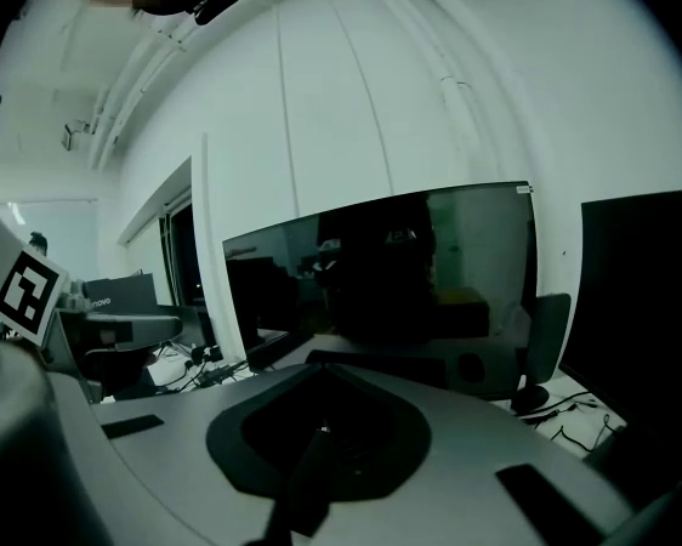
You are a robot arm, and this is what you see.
Query: Find the distance between the surface at (202, 206) and the camera. [centimetres] Say it as you would aloud.
Result: Sixty-nine centimetres.
Query: What depth would a depth sensor at the camera report for the surface at (384, 149) in centimetres? Say it as you would aloud.
Result: Forty-seven centimetres.
Query: Does the surface at (331, 114) lie farther from the camera than the surface at (473, 200)?
Result: Yes.
Query: How far does the surface at (324, 115) sit from the surface at (202, 206) in centimetres? Say it as you would aloud.
Result: Sixty-six centimetres.
Query: Distance from the surface at (384, 149) to the surface at (473, 200) in centimetres? Say it as you would aloud.
Result: Thirty-six centimetres.
